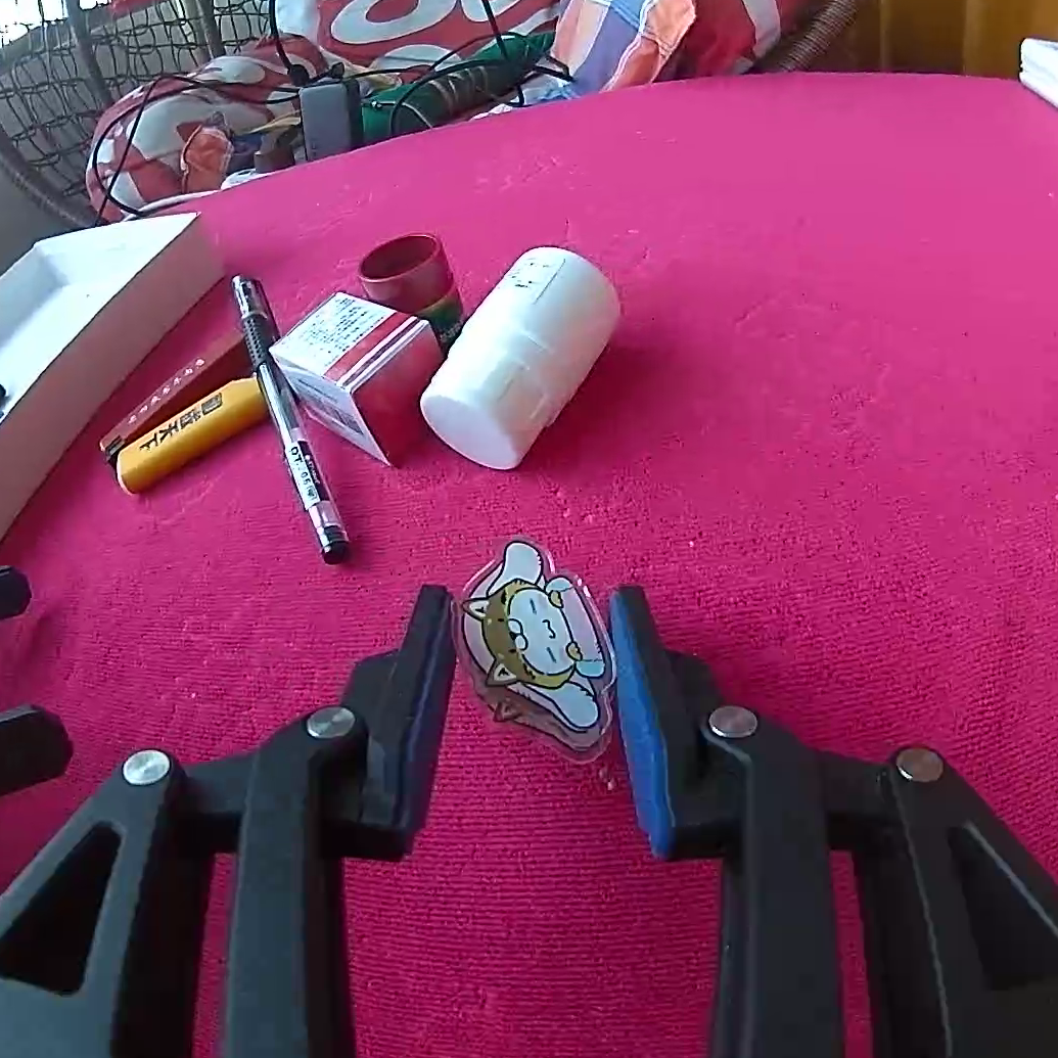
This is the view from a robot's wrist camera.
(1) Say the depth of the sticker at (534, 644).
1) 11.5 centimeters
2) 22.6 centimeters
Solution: 1
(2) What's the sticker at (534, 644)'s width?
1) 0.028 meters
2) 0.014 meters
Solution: 1
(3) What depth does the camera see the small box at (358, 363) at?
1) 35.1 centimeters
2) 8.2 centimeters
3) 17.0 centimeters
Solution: 3
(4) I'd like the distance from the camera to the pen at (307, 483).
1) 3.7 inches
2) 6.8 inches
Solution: 2
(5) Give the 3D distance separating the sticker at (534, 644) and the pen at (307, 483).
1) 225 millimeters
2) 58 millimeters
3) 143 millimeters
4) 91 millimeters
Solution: 4
